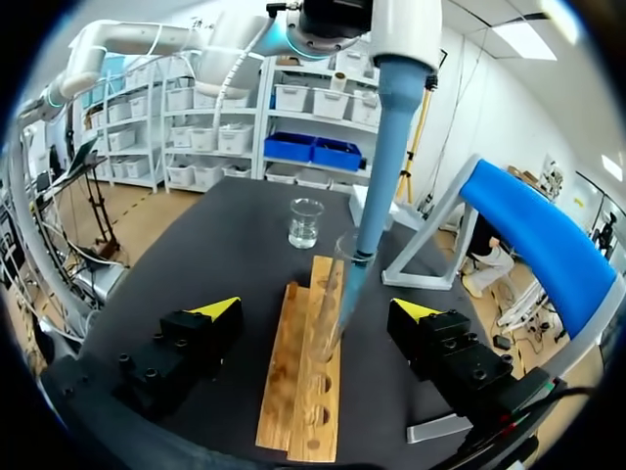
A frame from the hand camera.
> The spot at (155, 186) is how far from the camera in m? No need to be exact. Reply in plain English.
The spot at (155, 186) sits about 1.9 meters away.
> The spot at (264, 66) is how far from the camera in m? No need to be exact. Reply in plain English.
The spot at (264, 66) sits about 1.3 meters away.
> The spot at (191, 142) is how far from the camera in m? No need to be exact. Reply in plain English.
The spot at (191, 142) sits about 1.6 meters away.
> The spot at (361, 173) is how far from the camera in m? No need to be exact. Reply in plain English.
The spot at (361, 173) sits about 1.8 meters away.
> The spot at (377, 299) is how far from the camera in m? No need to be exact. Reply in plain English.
The spot at (377, 299) sits about 0.3 meters away.
